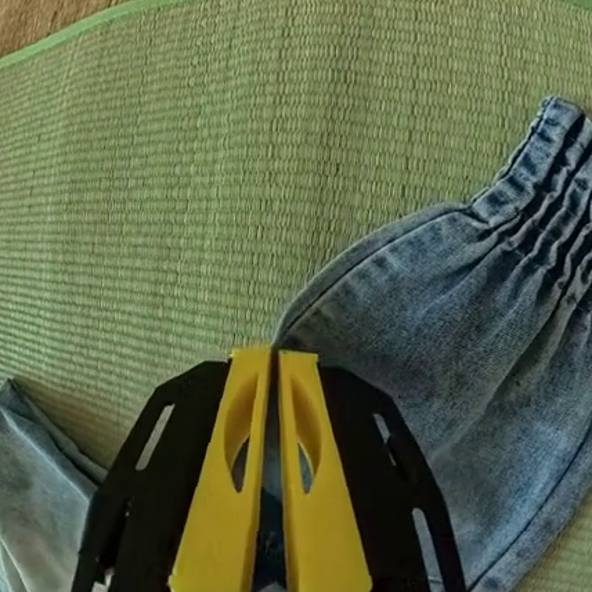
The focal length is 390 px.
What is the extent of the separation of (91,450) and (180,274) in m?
0.18

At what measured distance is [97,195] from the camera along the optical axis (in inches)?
11.10

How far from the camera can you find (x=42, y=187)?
0.30m

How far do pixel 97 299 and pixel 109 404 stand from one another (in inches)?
3.41

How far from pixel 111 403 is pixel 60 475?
0.09 m

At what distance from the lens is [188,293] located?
256 millimetres

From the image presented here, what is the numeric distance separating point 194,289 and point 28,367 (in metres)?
0.21

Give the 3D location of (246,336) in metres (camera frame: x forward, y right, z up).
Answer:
(0.240, -0.031, -0.025)

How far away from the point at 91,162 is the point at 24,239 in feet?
0.37

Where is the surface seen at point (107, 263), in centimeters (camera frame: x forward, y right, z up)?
(28.1, -14.6, 2.9)

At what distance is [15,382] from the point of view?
0.33 m

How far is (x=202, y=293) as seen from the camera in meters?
0.25

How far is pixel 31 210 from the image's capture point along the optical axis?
0.31 metres

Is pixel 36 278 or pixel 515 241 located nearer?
pixel 515 241

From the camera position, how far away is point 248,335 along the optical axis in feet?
0.79

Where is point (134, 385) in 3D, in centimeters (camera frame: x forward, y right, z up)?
(27.6, -12.4, -6.6)

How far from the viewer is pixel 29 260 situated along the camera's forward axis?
31.5cm

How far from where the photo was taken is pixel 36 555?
293mm

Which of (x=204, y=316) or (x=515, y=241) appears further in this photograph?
(x=204, y=316)

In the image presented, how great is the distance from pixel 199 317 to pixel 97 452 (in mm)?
167
